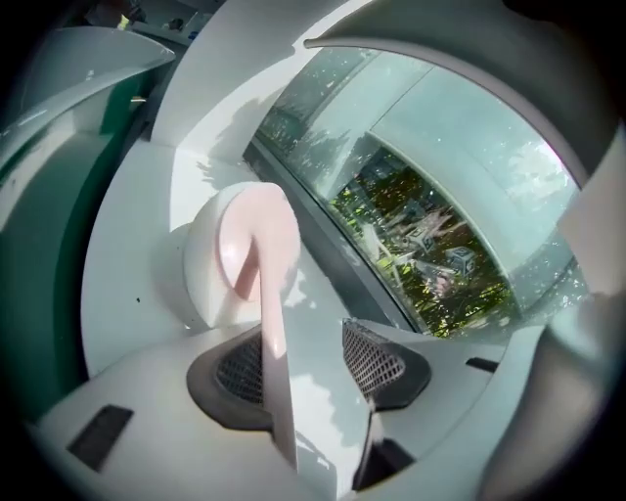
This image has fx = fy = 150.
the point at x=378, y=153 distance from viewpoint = 0.434 metres
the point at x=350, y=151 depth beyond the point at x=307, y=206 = 0.187 metres
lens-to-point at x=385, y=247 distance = 0.478 metres
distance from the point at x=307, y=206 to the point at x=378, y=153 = 0.373 metres
